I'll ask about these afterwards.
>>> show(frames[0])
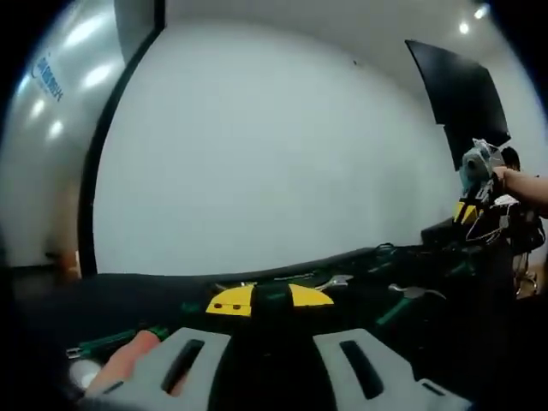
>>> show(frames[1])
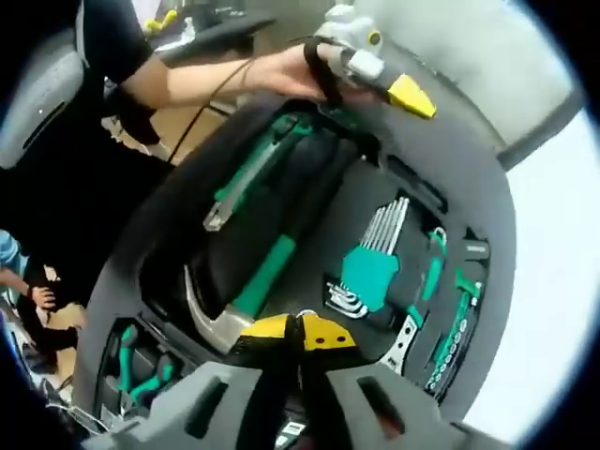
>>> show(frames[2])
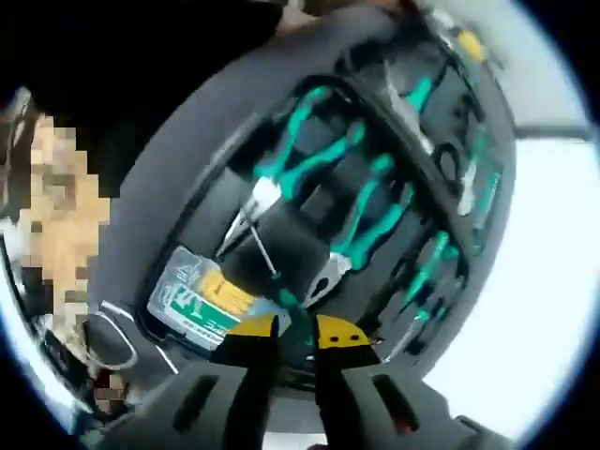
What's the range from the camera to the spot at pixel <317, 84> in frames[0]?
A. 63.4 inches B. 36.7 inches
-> B.
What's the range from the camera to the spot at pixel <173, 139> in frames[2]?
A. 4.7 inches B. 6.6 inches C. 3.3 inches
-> A.
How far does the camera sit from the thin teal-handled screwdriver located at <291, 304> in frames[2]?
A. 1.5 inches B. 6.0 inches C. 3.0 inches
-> B.
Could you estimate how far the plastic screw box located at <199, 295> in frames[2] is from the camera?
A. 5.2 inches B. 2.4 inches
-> A.
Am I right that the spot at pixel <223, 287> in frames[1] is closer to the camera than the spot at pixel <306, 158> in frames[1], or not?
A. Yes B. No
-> A.
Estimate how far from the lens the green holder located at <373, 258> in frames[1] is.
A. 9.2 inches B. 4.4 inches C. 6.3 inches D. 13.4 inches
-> C.
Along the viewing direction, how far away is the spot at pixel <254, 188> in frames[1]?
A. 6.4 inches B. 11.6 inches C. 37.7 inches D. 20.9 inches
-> A.
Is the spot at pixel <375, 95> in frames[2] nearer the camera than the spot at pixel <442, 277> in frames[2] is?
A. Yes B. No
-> A.
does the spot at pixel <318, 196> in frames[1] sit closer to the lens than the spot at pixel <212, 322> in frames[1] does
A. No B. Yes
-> A.
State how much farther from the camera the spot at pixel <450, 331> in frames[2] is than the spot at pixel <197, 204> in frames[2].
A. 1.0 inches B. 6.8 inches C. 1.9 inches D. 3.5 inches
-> B.
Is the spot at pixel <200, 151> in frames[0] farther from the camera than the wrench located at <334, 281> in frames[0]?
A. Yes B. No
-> A.
